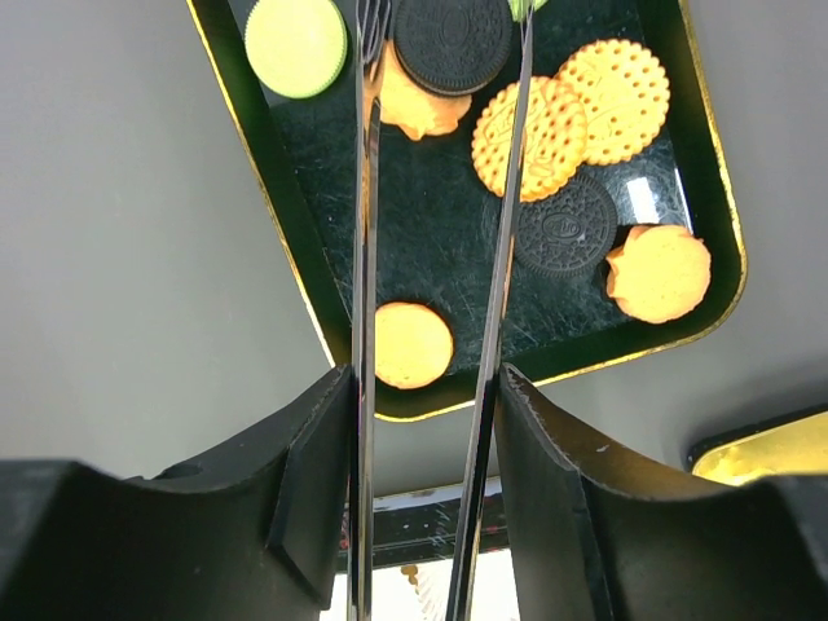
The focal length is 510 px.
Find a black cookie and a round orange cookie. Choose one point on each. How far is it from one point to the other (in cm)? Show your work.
Black cookie: at (453, 44), depth ~ 19.3 cm
Round orange cookie: at (660, 271), depth ~ 21.1 cm
Gap in the image plane ~ 12.3 cm
Depth gap = 21.1 - 19.3 = 1.8 cm
Total distance = sqrt(gap in the image plane**2 + depth gap**2) = sqrt(12.3**2 + 1.8**2) = 12.4 cm
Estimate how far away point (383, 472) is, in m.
0.269
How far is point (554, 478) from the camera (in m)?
0.076
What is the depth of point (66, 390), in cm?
28.1
